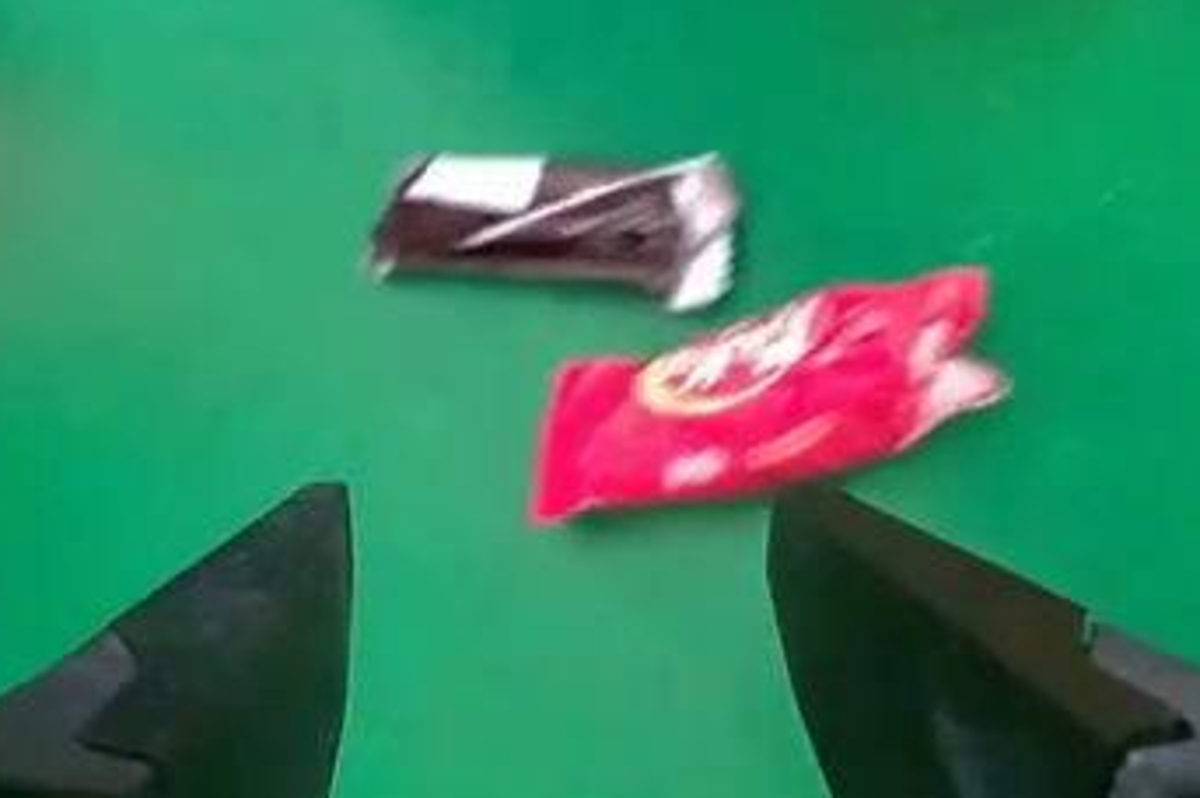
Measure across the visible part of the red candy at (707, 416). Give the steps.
True size ~ 8.0 cm
Endpoints: (536, 467), (966, 341)
Size in pixels = sqrt((966 - 536)**2 + (467 - 341)**2) = 448 px
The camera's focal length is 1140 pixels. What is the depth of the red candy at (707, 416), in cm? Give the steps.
Distance = focal length * true size / size in pixels = 1140 * 8.0 / 448 = 20.4 cm
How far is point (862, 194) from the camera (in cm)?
21.9
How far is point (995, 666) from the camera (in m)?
0.07
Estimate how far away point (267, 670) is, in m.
0.07
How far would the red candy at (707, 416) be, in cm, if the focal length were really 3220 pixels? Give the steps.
Distance = focal length * true size / size in pixels = 3220 * 8.0 / 448 = 57.5 cm
